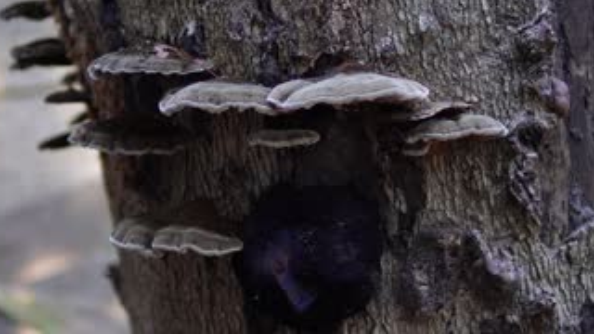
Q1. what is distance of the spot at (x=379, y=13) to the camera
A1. 63.1 cm

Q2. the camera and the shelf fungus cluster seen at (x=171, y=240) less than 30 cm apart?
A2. nope

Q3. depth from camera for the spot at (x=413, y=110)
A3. 61.6 cm

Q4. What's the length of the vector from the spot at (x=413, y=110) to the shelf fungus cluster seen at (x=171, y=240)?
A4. 10.5 cm

